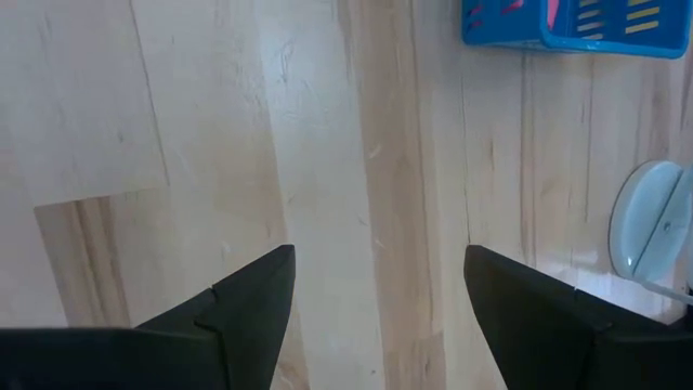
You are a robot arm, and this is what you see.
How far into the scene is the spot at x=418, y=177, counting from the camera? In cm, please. 19.1 cm
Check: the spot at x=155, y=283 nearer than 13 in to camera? yes
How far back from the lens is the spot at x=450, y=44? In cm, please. 18.8 cm
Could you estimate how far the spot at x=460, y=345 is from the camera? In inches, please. 8.8 in
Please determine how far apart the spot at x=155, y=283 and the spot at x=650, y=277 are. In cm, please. 35.6 cm
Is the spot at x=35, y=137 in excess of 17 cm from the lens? no
